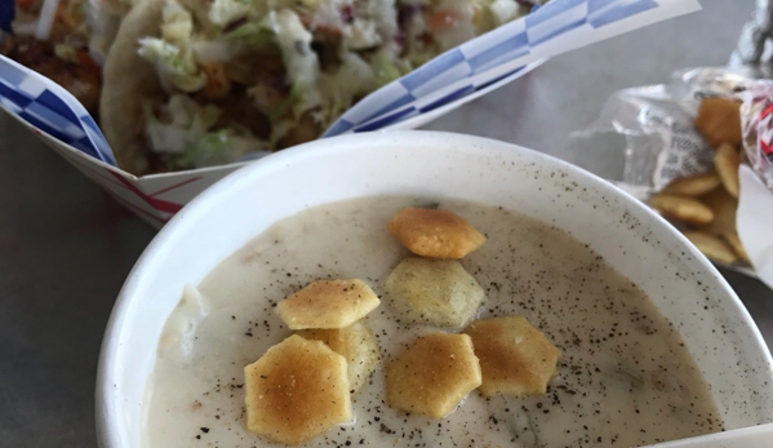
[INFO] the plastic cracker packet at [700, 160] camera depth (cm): 26.2
